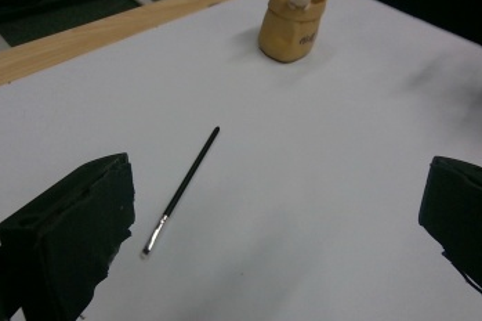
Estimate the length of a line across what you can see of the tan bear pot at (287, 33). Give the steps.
Real size ~ 7.0 cm
Edges: (265, 16), (316, 30)
Apparent size = sqrt((316 - 265)**2 + (30 - 16)**2) = 53 px
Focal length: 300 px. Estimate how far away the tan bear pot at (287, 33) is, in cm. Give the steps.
Depth = focal length * real size / apparent size = 300 * 7.0 / 53 = 39.6 cm
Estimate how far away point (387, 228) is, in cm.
27.2
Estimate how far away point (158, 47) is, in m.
0.403
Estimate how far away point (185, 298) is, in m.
0.213
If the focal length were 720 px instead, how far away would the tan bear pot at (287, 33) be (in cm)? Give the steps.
Depth = focal length * real size / apparent size = 720 * 7.0 / 53 = 95.1 cm
